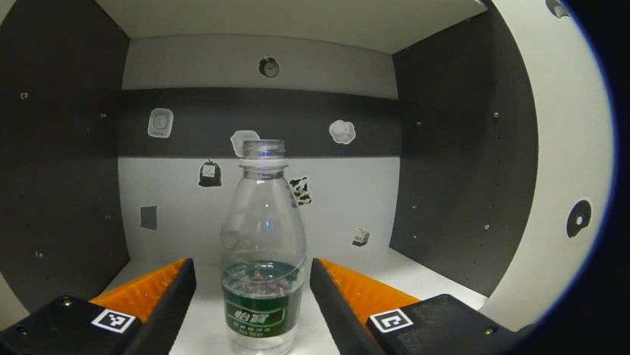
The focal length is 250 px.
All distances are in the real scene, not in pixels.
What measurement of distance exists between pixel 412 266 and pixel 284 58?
45.3 centimetres

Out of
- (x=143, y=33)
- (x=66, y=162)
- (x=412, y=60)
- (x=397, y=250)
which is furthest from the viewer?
(x=397, y=250)

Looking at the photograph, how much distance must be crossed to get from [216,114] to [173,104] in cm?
6.9

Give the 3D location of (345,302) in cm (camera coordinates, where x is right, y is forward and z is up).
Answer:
(1.9, 10.3, -6.8)

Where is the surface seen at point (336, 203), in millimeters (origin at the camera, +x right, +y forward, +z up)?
(38, 407, -50)

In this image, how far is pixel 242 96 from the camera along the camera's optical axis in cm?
32.5

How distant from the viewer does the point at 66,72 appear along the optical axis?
115 millimetres

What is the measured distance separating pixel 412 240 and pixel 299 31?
0.45 metres

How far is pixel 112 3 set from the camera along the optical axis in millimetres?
135

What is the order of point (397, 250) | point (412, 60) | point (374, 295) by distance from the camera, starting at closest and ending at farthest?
point (374, 295) → point (412, 60) → point (397, 250)

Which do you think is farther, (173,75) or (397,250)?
(397,250)

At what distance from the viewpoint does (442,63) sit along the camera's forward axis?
1.010 ft

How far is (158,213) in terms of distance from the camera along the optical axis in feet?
0.99

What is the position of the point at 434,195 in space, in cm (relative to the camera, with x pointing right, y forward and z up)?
(19.9, 36.4, -3.6)

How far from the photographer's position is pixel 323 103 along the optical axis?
37.4 cm

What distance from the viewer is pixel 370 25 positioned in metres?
0.30

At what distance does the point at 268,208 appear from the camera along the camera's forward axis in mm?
157

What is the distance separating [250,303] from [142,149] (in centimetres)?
28.8

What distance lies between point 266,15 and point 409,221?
0.45 metres

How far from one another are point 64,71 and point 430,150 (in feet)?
1.66

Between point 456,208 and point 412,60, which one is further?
point 412,60

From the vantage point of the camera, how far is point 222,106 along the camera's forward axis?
31.6 cm

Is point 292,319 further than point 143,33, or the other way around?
point 143,33
